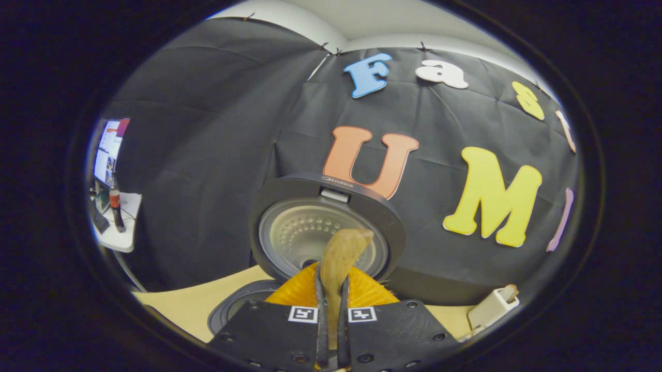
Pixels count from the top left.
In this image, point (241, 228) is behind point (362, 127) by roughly 146 millimeters.
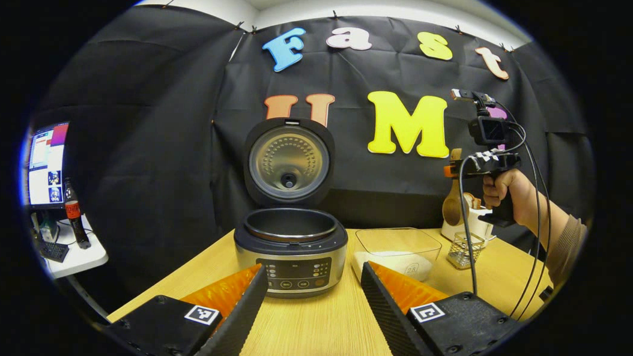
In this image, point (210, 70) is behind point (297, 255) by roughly 488 millimeters.
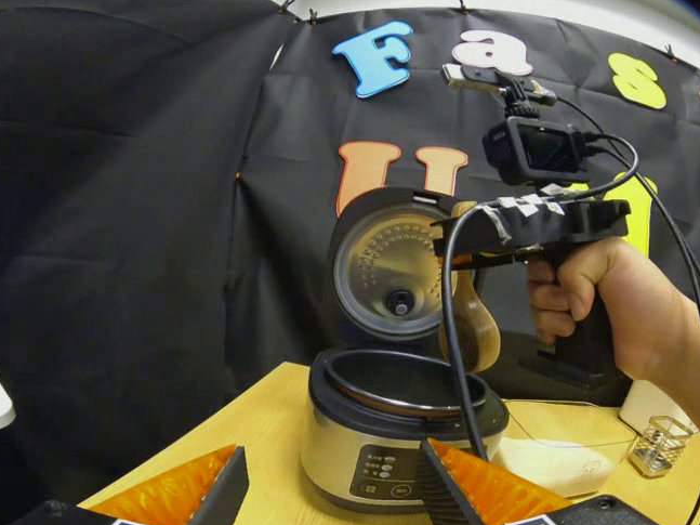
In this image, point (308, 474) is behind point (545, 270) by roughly 67 millimeters.
